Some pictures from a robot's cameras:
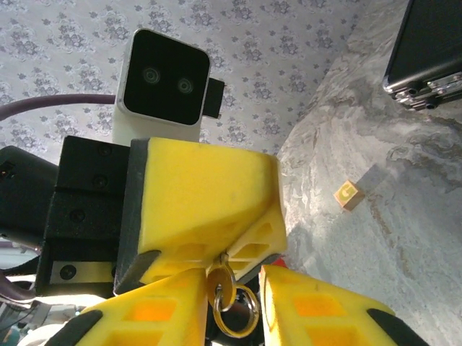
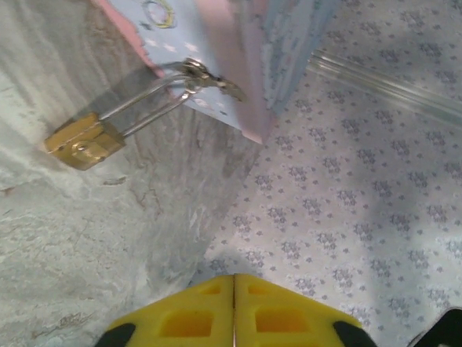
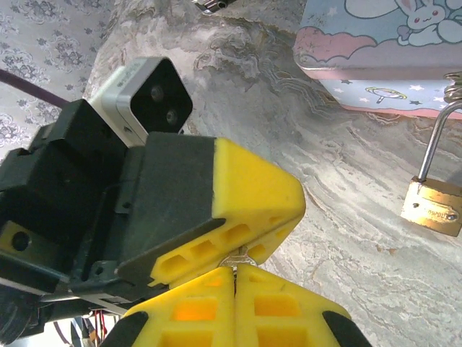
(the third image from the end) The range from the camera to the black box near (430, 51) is 28.8 cm.
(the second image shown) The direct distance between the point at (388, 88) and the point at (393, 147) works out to 14.9 cm.
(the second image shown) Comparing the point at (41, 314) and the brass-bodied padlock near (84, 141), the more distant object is the point at (41, 314).
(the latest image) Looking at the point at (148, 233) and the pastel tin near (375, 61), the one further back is the pastel tin near (375, 61).
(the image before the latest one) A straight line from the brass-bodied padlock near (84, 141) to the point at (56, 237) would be 7.5 cm long.
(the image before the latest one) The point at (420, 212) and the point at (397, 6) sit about 44.8 cm from each other.
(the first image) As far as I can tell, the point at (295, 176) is 53.6 cm from the camera.
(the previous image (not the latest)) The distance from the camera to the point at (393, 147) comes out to 76.2 cm.
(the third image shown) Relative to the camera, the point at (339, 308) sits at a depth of 6.5 cm.
